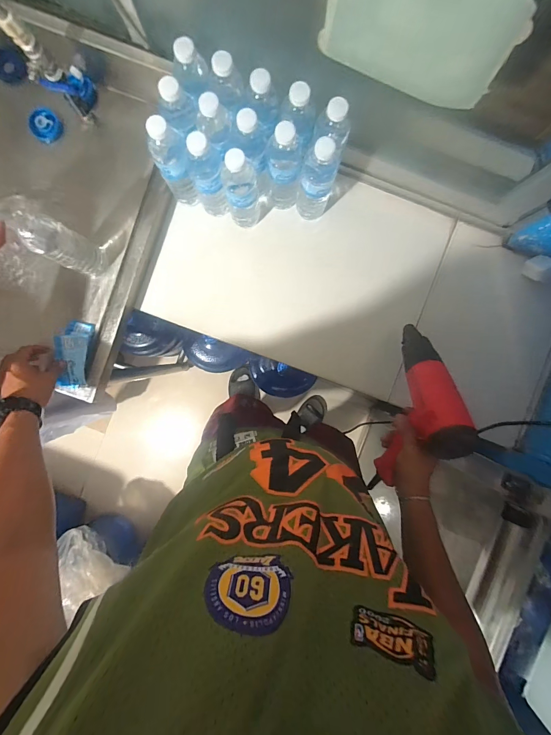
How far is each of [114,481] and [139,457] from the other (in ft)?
0.493

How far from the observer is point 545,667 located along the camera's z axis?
52.0 centimetres

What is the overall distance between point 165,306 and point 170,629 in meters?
0.624

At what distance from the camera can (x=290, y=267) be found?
765 millimetres

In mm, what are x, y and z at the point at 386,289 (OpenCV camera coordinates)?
(256, -180, 780)

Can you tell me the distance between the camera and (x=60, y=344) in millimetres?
676

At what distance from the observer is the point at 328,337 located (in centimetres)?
80.1

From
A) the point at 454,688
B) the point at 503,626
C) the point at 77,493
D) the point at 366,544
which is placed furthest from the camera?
the point at 77,493

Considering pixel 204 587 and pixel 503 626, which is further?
pixel 503 626

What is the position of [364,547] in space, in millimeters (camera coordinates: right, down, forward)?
(86, 176, 328)

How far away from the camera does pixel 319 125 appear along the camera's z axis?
0.569 m

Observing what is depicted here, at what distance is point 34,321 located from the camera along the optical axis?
70.1 cm

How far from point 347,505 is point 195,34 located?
74.0 cm

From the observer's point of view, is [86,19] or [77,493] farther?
[77,493]

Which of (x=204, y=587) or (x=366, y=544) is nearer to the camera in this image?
(x=204, y=587)

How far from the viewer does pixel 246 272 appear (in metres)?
0.752

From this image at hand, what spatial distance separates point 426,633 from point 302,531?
0.119 metres

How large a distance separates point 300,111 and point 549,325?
739mm

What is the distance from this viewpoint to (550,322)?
0.804 metres

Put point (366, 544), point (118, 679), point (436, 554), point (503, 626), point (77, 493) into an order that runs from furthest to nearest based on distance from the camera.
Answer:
point (77, 493) > point (503, 626) > point (436, 554) > point (366, 544) > point (118, 679)

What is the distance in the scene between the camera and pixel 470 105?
0.491 m

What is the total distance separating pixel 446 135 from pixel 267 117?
37.7cm

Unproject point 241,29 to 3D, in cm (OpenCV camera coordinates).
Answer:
(-5.4, -54.0, 53.9)
